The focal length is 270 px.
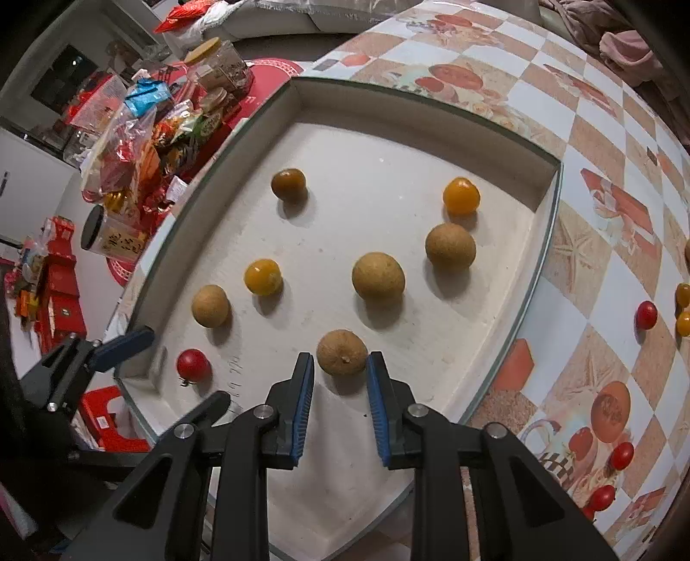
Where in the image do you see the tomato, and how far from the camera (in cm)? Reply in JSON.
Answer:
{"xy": [193, 364], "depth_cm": 14.6}

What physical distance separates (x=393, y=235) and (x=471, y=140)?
0.281 ft

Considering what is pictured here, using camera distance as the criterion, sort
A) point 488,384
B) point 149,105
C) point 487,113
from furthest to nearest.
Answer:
point 149,105 → point 487,113 → point 488,384

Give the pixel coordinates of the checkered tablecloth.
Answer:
(603, 216)

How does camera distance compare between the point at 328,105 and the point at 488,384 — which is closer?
the point at 488,384

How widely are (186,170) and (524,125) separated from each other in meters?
0.530

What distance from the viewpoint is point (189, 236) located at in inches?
6.75

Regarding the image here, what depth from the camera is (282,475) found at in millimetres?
138

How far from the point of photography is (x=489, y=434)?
2.41 inches

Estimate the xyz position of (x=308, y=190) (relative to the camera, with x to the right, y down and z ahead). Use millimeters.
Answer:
(-21, -70, 168)

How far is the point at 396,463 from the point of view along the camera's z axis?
0.209ft

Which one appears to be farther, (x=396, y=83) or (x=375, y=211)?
(x=396, y=83)

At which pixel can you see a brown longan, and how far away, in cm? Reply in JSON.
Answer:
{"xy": [341, 351], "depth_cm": 11.9}

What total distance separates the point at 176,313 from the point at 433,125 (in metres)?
0.233

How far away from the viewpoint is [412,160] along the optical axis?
0.506 feet

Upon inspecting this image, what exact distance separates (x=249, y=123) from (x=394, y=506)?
0.838 feet

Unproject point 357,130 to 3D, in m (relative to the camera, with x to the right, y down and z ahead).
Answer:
(0.014, -0.122, 0.170)

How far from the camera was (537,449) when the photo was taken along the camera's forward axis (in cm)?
10.5

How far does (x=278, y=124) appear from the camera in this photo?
0.594ft

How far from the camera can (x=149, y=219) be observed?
43.7cm
